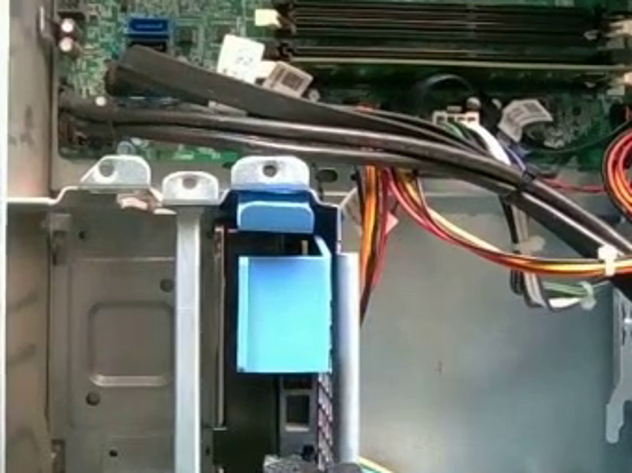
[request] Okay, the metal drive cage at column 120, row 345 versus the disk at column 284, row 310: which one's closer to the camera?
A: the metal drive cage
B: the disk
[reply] B
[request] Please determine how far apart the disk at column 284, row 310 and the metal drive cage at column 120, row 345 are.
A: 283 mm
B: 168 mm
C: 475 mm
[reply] B
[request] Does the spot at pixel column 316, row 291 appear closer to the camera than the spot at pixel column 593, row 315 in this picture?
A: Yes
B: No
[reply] A
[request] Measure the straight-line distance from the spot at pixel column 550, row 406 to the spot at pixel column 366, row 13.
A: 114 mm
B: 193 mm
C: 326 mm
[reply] B
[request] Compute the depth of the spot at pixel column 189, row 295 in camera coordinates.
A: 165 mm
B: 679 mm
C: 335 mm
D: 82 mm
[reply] A
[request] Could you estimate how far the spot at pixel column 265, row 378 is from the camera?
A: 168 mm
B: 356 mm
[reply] A
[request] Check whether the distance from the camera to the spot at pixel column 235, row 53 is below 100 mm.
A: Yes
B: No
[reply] B
